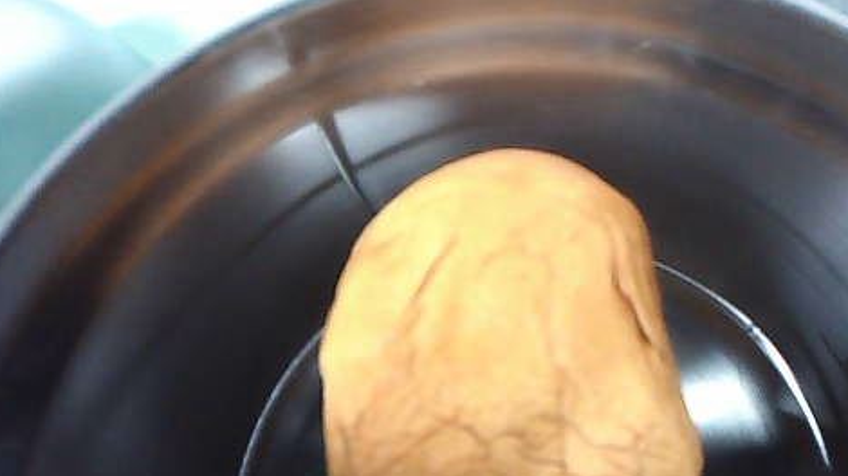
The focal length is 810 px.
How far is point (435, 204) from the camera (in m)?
0.093
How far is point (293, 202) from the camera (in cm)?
12.8
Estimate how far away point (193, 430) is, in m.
0.141
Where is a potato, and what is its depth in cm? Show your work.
Position in the image: (507, 458)
Edge pixels: (327, 462), (698, 441)
Span in pixels = √((698 - 327)² + (462 - 441)²) = 372 px
True span ≈ 4.0 cm
Depth = focal length × true span / span in pixels = 810 × 4.0 / 372 = 8.7 cm
